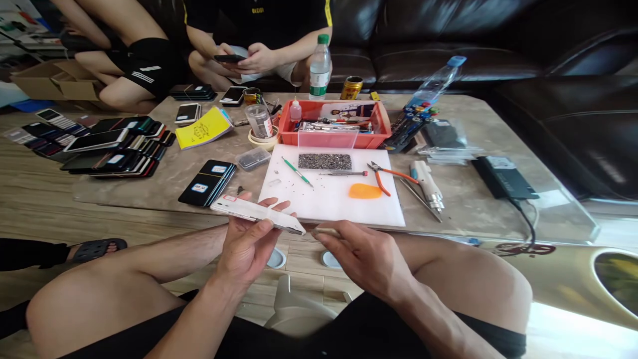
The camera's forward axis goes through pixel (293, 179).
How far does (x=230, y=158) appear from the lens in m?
0.532

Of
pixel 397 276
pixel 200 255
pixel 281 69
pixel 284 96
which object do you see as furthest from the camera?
pixel 281 69

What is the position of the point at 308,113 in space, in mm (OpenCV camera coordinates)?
(56, -317, 566)

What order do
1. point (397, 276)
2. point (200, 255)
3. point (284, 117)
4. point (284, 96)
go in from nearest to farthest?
point (397, 276), point (200, 255), point (284, 117), point (284, 96)

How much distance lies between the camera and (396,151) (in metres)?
0.489

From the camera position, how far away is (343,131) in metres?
0.474

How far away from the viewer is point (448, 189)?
0.436 metres

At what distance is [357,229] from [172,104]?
3.556 ft

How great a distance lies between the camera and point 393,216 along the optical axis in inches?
14.21

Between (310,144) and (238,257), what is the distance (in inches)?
17.14

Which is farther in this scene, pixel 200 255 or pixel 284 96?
pixel 284 96

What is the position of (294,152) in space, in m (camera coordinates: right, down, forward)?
(0.006, -0.112, 0.486)

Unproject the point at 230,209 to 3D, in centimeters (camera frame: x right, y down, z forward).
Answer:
(-8.9, 5.5, 21.9)

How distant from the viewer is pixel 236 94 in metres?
0.925

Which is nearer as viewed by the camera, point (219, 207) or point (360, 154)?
point (219, 207)

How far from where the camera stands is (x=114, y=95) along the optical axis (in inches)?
40.20

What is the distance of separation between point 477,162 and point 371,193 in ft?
1.271

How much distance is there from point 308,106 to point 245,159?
0.333 meters

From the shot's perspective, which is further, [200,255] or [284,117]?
[284,117]

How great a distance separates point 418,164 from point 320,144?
0.296 metres

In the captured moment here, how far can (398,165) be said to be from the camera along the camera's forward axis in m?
0.472

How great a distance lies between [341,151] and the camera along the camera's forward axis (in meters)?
0.479

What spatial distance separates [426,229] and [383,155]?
280 mm
